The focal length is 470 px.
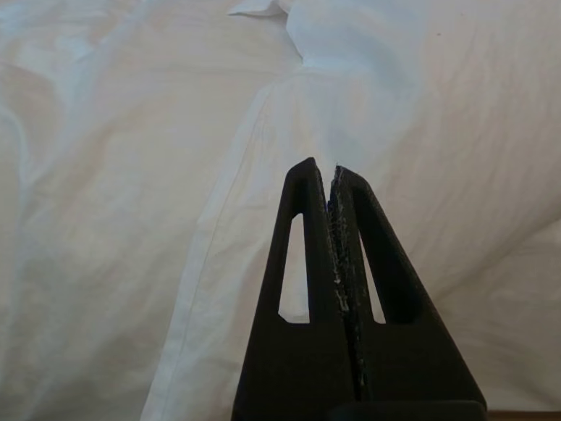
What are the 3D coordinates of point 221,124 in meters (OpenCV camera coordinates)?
(-0.040, -0.058, 0.320)

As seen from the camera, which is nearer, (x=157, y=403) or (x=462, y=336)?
(x=157, y=403)

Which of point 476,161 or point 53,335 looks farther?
point 53,335

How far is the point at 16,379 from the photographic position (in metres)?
0.323

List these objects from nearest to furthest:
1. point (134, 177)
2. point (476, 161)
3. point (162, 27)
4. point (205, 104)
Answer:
point (476, 161) → point (134, 177) → point (205, 104) → point (162, 27)

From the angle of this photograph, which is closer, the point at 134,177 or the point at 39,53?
the point at 134,177

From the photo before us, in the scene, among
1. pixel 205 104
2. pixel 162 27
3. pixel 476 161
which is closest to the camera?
pixel 476 161

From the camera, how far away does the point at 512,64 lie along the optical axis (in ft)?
0.956

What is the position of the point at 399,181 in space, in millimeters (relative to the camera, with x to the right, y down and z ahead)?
(69, -17, 272)

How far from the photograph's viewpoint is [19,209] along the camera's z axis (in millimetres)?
302

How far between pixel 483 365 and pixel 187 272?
0.288 m

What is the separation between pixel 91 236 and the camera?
29.6 cm

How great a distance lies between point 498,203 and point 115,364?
0.259 meters

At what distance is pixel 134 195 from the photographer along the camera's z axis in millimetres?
300

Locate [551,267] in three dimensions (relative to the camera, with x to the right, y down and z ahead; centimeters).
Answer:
(20.2, 4.3, 34.2)

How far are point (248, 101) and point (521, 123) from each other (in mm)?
180

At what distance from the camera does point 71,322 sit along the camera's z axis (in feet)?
0.986

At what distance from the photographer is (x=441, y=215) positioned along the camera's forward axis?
0.905ft

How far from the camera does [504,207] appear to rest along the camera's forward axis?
0.284m

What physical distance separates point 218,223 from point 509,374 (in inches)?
12.28

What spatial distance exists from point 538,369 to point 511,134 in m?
0.242

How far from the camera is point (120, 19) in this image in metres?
0.445

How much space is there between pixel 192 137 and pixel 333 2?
18.5cm
